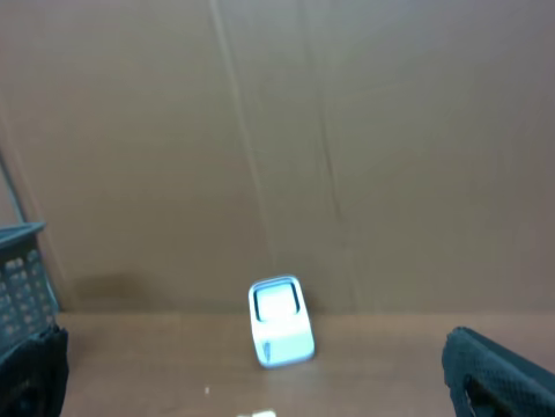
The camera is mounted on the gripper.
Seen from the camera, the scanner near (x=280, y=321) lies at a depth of 58 cm.
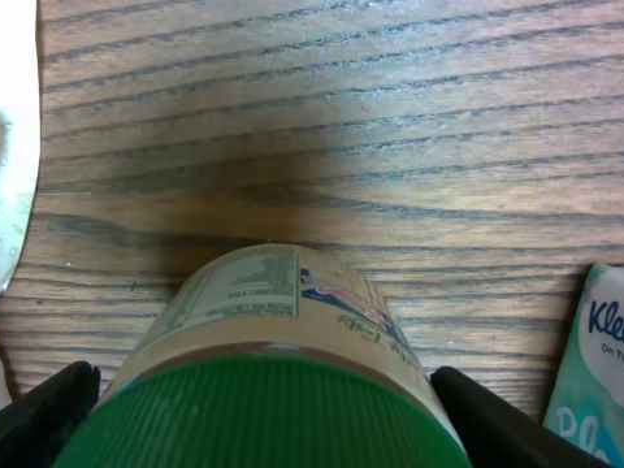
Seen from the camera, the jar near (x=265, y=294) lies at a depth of 8 cm.
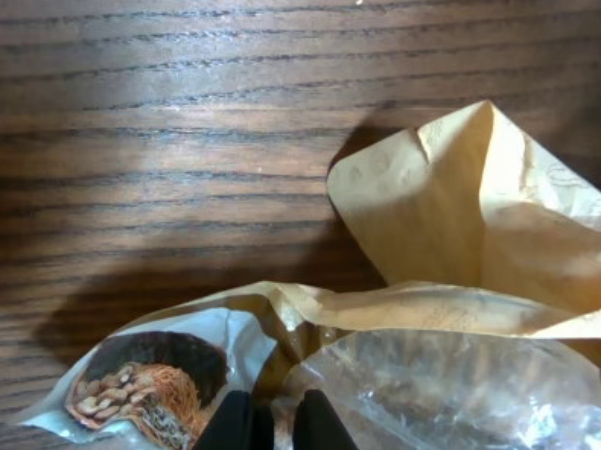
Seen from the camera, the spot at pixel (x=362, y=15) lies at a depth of 13 cm.
